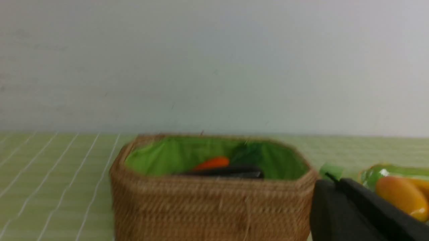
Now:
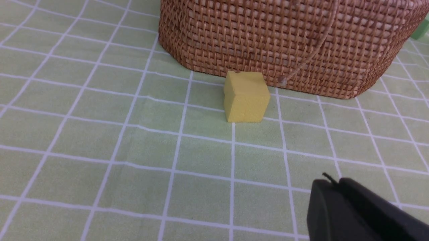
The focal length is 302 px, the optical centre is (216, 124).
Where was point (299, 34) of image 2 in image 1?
[228, 227]
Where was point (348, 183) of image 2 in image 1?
on the gripper
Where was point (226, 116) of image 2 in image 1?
out of view
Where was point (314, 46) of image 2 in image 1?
[243, 232]
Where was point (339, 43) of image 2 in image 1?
[261, 227]
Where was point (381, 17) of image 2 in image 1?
[286, 203]
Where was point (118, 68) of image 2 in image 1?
out of view
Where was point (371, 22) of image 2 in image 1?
[280, 207]
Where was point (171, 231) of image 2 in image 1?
out of view
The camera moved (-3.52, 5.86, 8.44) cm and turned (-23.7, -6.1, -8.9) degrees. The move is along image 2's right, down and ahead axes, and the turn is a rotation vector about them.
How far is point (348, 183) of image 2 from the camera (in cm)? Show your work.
In image 1: it moves with the camera, so can't triangulate
Estimated depth ≈ 11.0 cm
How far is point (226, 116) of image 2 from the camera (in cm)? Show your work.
In image 1: out of view, so can't triangulate
Estimated depth ≈ 30.4 cm
